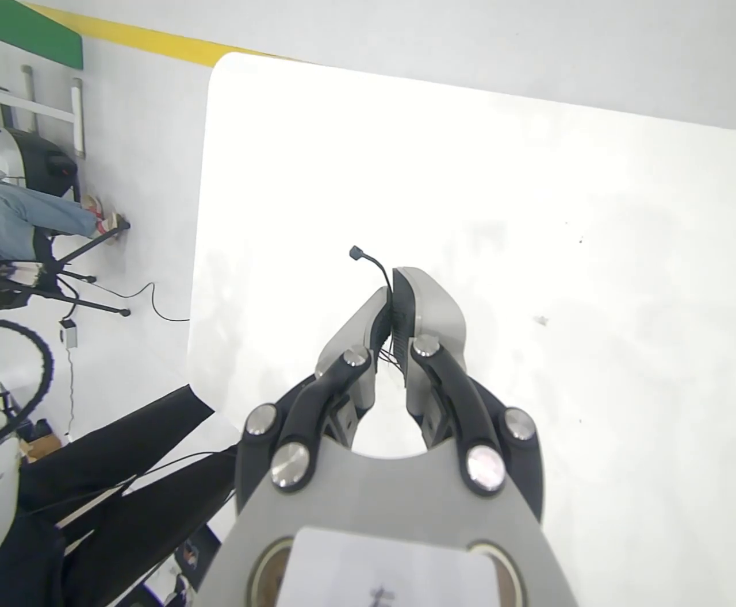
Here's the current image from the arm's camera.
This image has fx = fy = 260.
Input: Check which of the point at column 111, row 497 and the point at column 587, row 214 is farther from the camera. Reply in plain English.
Output: In terms of distance to the camera, between the point at column 111, row 497 and the point at column 587, row 214 the larger belongs to the point at column 111, row 497.
Input: How much extra distance from the camera does the point at column 515, row 341 have compared with the point at column 262, row 413? Reply in plain English.
Output: From the viewpoint, the point at column 515, row 341 is farther than the point at column 262, row 413 by approximately 189 mm.
Input: Camera distance of the point at column 161, row 61? Reply in plain English.
Output: The point at column 161, row 61 lies at roughly 1333 mm from the camera.
Input: Compute the depth of the point at column 644, row 206 in camera coordinates. Reply in plain English.
Output: The point at column 644, row 206 lies at roughly 207 mm from the camera.
Input: Depth to the point at column 392, row 225, please. Reply in plain English.
Output: The range from the camera to the point at column 392, row 225 is 293 mm.
Input: If I drew a straight line from the point at column 392, row 225 to the point at column 515, row 341, how long would it be? Reply in plain English.
Output: The segment joining the point at column 392, row 225 and the point at column 515, row 341 has a length of 181 mm.
